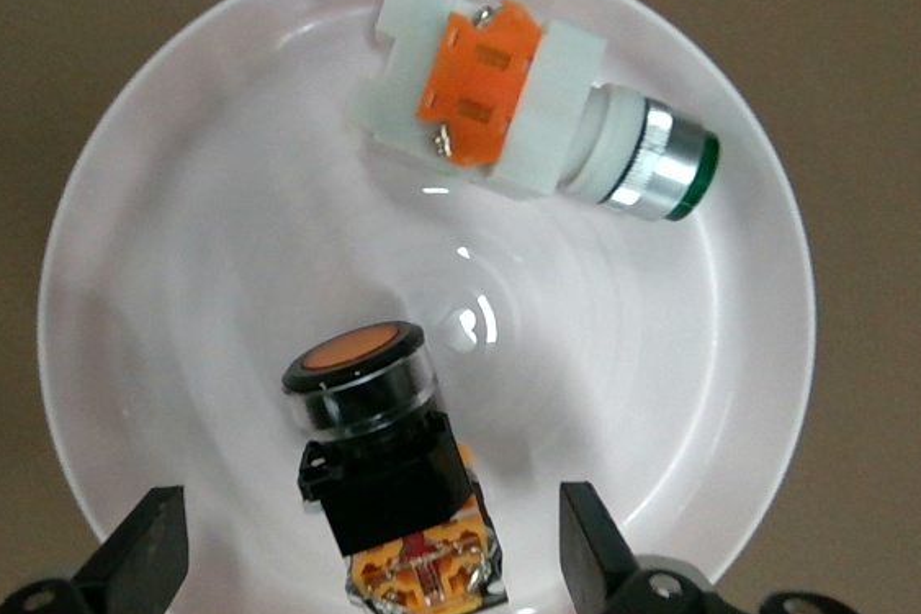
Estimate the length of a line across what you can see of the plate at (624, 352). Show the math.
Real size ~ 18.2 cm
Edges: (40, 297), (812, 297)
Apparent size = 812 - 40 = 772 px
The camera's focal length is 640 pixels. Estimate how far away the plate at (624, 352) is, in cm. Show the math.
Distance = focal length * real size / apparent size = 640 * 18.2 / 772 = 15.1 cm
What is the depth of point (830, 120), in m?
0.17
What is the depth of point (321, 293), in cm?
16.3
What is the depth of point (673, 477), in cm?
16.8
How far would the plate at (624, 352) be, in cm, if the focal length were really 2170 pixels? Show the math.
Distance = focal length * real size / apparent size = 2170 * 18.2 / 772 = 51.2 cm
